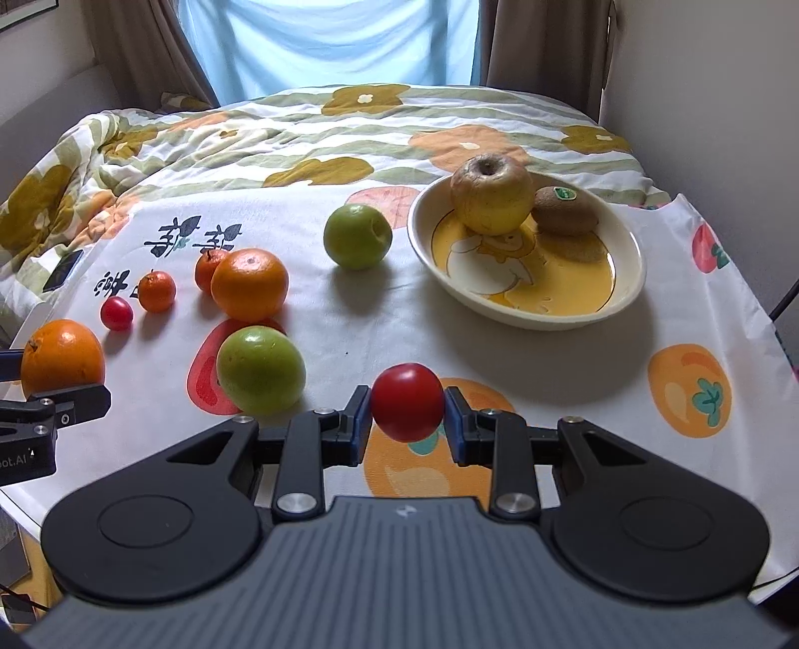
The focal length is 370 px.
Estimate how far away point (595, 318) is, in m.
0.217
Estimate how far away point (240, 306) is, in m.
0.245
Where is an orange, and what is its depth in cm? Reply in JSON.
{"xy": [250, 280], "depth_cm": 24.4}
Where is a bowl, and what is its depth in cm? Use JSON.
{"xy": [431, 206], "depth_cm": 32.0}
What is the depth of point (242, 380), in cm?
19.0
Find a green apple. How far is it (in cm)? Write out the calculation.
Pixel: (356, 230)
Endpoints: (323, 236), (392, 236)
Span in pixels = 392 - 323 = 69 px
True span ~ 5.3 cm
Distance from the camera = focal length * true span / span in pixels = 370 * 5.3 / 69 = 28.4 cm
